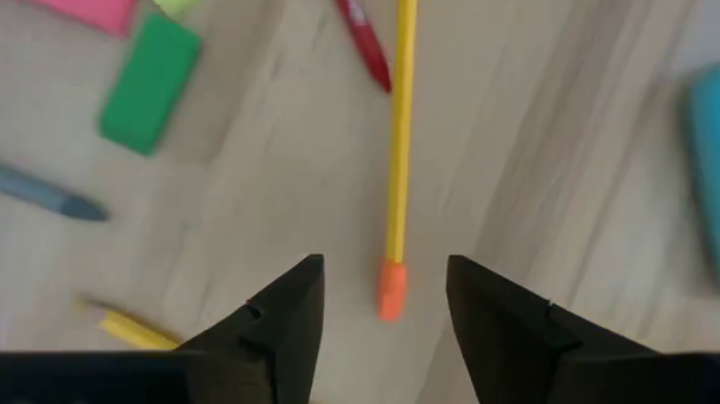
Q1. If I drew a straight line from point (462, 138) to point (199, 273), how long would it be (centimetres)?
A1. 11.9 centimeters

Q2. If you stretched a string from point (525, 256) straight to point (394, 11), how long would it be (centimetres)?
A2. 11.6 centimeters

Q3. Find the difference in distance from the camera, point (660, 5) versus point (162, 37). I need it in centimetres.
A3. 3.0 centimeters

Q4. From this vantage point, how far off is point (394, 11) (centimetres)?
A4. 15.5 centimeters

Q5. I'd like the distance from the camera to point (510, 141). I need it in centimetres.
A5. 16.5 centimeters

